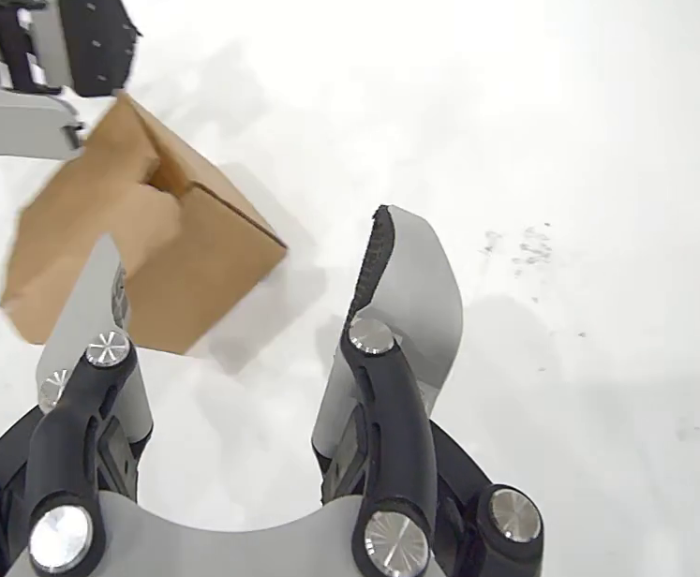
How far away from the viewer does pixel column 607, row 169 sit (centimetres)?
19.0cm
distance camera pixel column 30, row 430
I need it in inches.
2.9in
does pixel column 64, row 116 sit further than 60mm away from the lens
yes
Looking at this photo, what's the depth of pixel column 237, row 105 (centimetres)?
25.8cm
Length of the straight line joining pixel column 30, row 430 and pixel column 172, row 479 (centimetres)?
16.1cm
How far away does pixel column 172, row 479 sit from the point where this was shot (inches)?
8.5in
